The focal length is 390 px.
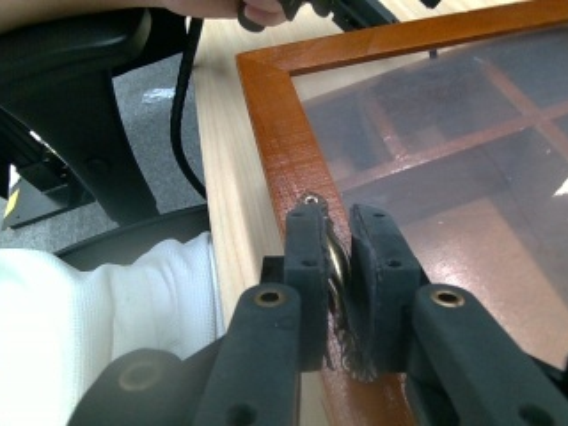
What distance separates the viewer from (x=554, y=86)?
201 mm

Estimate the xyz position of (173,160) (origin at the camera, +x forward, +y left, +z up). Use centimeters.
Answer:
(139.3, 39.3, 18.7)

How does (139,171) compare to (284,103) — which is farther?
(139,171)

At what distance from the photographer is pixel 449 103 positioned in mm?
201

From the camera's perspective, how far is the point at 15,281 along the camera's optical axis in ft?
0.970

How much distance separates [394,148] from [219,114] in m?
0.182

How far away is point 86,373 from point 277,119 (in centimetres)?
21.0

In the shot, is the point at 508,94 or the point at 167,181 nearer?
the point at 508,94

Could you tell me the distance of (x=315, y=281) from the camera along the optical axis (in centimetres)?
7.8

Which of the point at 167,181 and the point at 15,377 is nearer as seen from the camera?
the point at 15,377

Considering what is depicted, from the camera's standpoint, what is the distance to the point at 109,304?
1.001 feet

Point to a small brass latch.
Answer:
(334,258)

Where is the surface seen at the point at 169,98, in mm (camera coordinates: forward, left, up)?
(1614, 471, 474)

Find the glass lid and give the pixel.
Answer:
[496, 169]

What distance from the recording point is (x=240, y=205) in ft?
0.871

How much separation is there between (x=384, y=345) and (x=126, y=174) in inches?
16.94

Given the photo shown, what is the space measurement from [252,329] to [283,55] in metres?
0.187

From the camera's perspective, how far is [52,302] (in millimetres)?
287

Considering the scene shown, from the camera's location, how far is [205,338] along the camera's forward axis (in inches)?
11.40
